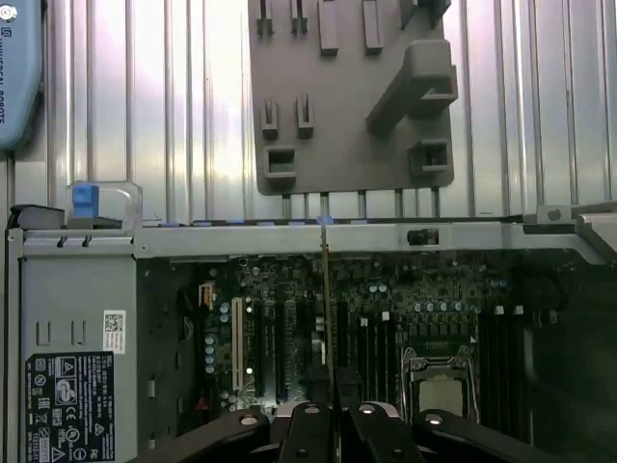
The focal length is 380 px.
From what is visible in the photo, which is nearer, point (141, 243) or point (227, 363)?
point (141, 243)

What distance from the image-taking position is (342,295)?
1.241 feet

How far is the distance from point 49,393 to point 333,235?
0.189 m

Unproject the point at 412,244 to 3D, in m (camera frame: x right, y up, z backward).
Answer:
(0.064, -0.005, -0.232)

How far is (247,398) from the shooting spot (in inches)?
14.46

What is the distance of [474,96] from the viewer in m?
0.414

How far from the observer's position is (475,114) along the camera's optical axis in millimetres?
413

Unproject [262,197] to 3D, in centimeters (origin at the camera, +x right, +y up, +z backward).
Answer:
(-4.6, 4.1, -39.7)

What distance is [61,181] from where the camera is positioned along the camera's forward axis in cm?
38.4

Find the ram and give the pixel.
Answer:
(326, 300)

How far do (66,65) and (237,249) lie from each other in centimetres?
32.2

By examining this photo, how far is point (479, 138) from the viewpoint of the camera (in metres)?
0.412

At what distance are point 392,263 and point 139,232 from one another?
24.3cm

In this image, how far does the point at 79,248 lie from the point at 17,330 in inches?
2.32

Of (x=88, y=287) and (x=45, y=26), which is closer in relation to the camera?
(x=88, y=287)

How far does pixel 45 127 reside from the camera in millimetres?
385

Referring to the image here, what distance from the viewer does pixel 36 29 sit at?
359 millimetres

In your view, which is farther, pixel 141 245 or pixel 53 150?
pixel 53 150
